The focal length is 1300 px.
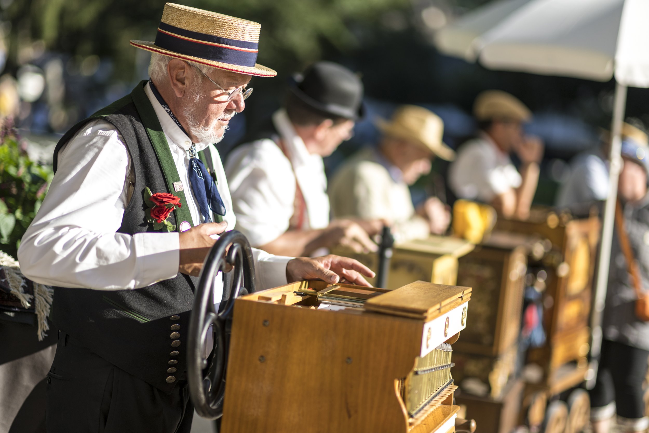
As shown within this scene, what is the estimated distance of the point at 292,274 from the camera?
3684 millimetres

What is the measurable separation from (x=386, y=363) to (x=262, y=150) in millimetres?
3120

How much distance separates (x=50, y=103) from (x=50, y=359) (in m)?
30.5

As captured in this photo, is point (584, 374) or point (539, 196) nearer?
point (584, 374)

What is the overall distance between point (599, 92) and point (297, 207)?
92.9ft

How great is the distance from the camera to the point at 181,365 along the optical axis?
11.3 feet

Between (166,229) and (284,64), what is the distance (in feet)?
72.6

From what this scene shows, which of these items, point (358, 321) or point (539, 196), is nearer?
point (358, 321)

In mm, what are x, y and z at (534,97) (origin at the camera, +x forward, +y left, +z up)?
(36344, -5860, 3327)

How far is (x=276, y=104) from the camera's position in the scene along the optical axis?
1144 inches

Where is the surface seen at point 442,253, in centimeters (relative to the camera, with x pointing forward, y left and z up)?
(614, -56, -17)

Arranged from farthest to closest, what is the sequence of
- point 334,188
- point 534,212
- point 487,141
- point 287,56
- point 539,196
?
point 539,196, point 287,56, point 487,141, point 534,212, point 334,188

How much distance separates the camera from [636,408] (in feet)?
25.7

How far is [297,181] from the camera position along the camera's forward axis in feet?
19.9

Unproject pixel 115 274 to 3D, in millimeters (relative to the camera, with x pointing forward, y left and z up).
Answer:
(2887, 463, -128)

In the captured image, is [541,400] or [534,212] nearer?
[541,400]

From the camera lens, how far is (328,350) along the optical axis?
279cm

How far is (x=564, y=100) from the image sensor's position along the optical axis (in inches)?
1407

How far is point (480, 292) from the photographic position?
7230 mm

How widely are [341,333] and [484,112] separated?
9164mm

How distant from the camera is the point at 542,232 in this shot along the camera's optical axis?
8328 millimetres

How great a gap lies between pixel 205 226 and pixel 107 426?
723 millimetres

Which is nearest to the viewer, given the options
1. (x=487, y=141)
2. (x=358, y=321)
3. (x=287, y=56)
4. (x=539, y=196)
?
(x=358, y=321)
